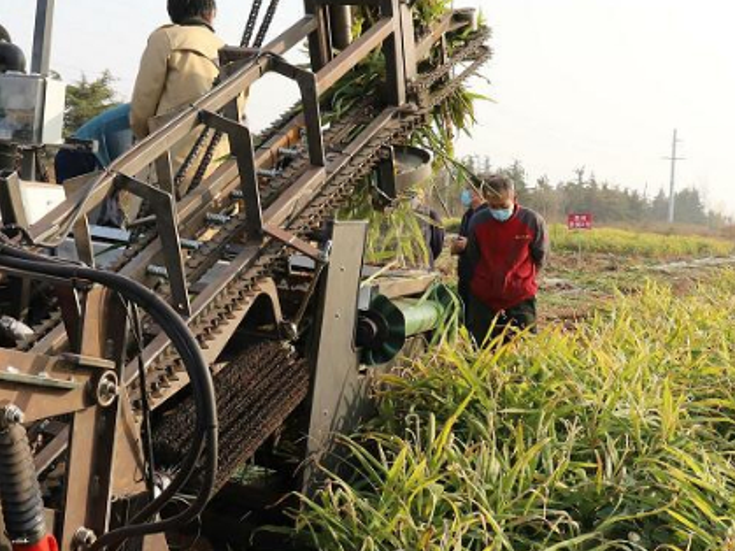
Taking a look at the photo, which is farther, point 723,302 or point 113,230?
point 723,302

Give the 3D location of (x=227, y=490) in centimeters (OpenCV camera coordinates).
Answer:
(-59, 91, 449)

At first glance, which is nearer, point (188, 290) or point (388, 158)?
point (188, 290)

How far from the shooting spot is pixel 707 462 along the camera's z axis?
4.25 m

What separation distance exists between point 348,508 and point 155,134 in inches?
58.7

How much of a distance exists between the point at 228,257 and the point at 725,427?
9.61 ft

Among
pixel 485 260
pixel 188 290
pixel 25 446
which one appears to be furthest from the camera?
pixel 485 260

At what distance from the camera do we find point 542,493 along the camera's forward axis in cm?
413

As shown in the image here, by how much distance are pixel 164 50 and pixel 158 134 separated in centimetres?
169

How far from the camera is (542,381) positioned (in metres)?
5.09

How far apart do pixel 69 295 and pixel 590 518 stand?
94.4 inches

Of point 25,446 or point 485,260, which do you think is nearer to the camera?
point 25,446

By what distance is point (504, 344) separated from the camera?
592 centimetres

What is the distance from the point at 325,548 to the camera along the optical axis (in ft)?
12.5

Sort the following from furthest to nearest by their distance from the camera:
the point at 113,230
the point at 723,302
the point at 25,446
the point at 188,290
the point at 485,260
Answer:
the point at 723,302, the point at 485,260, the point at 113,230, the point at 188,290, the point at 25,446

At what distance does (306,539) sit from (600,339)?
2.71 m

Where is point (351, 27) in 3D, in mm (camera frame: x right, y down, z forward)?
(-82, -1183, 5131)

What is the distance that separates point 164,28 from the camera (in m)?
5.08

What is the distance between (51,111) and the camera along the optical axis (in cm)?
518

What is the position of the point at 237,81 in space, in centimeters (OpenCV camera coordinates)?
(-47, -70, 383)

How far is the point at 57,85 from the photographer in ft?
17.4

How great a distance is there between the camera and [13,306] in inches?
152

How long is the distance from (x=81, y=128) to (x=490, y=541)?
573cm
